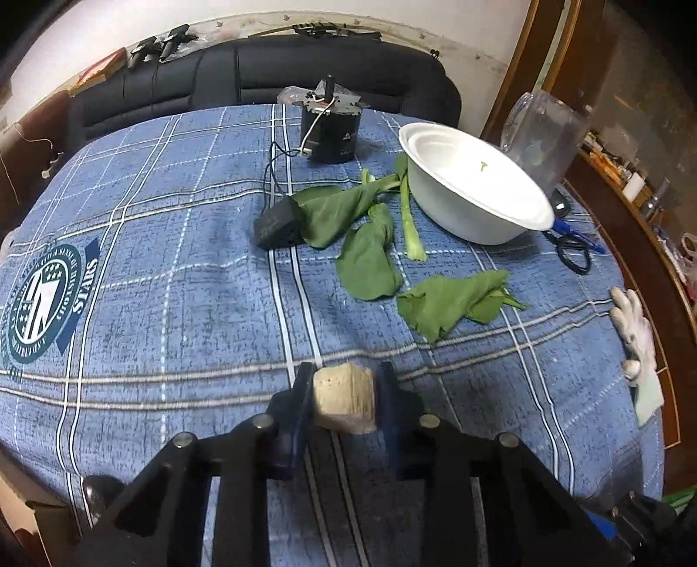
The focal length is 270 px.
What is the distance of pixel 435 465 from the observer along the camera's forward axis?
0.057m

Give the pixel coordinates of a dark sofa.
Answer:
(262, 74)

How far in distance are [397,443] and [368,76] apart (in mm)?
1091

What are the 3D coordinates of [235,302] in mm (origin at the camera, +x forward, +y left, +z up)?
(143, 61, -1)

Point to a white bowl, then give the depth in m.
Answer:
(475, 188), 0.230 m

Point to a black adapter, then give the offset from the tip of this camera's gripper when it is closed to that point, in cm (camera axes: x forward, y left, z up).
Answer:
(279, 225), offset (2.5, 3.9, 8.0)

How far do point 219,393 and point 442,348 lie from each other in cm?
12.3

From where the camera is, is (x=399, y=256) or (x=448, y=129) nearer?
(x=399, y=256)

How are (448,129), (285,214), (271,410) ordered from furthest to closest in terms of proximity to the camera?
(448,129)
(285,214)
(271,410)

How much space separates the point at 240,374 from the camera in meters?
0.122

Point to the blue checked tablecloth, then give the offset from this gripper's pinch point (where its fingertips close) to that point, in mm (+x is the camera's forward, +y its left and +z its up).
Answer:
(174, 305), offset (4, 99, 32)

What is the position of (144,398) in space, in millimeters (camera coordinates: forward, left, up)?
(104, 105, -51)

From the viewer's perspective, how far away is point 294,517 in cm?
8.9

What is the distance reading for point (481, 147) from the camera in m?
0.220

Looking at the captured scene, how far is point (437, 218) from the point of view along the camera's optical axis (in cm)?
19.4

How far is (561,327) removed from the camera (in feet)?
0.548

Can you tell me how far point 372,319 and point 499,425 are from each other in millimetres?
100

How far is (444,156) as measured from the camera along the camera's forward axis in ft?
0.719

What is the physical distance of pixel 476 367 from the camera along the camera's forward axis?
0.468 feet

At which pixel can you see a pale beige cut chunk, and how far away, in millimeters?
(344, 406), 92 millimeters

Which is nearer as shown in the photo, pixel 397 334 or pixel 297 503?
pixel 297 503

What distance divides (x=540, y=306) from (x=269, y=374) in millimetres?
205
